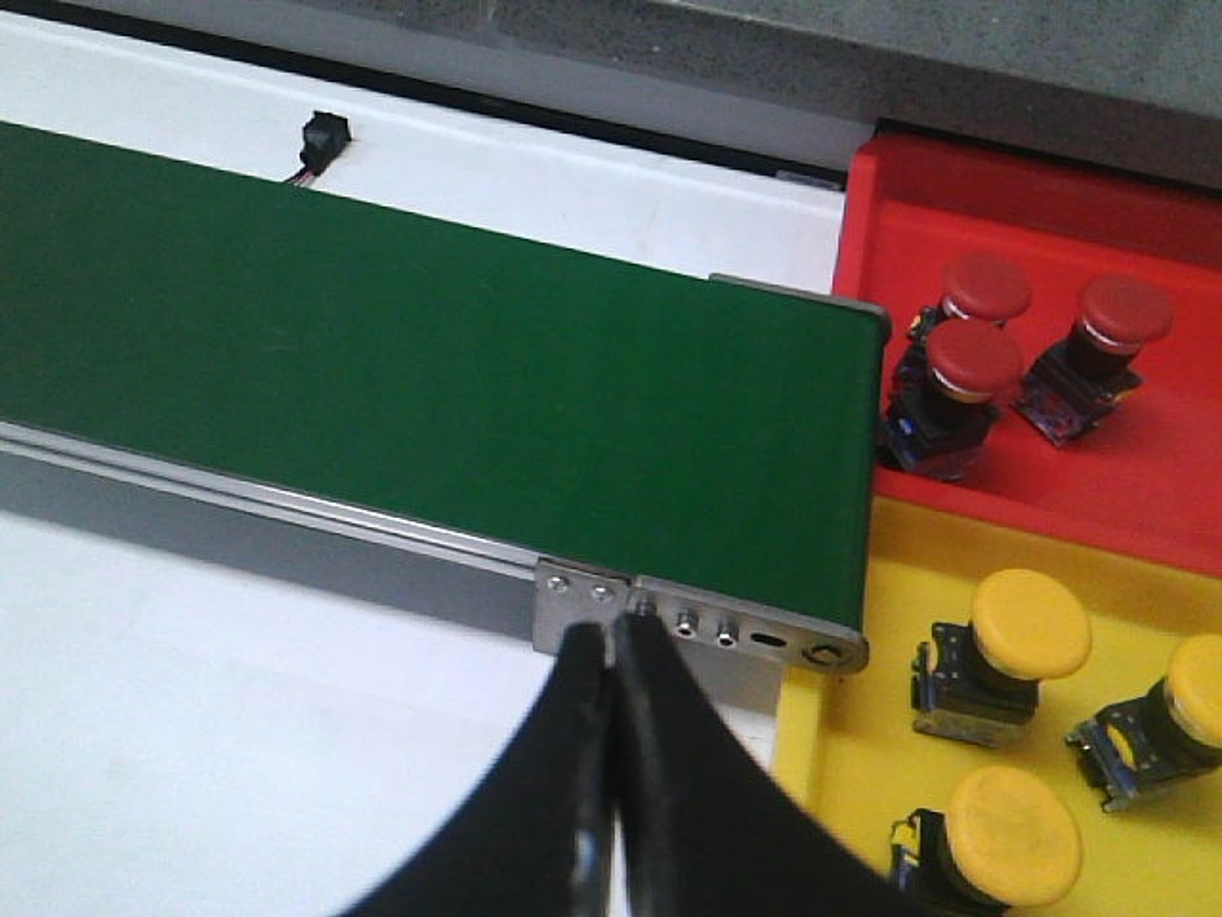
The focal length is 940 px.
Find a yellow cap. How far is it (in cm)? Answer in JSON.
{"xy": [1012, 835], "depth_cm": 26.2}
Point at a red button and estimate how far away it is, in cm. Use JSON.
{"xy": [986, 287], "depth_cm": 39.8}
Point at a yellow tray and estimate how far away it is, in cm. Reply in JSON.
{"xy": [854, 763], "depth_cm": 34.8}
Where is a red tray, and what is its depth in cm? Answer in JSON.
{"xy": [1135, 488], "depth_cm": 43.4}
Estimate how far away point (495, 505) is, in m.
0.326
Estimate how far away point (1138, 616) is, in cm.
38.9
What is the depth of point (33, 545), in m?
0.384
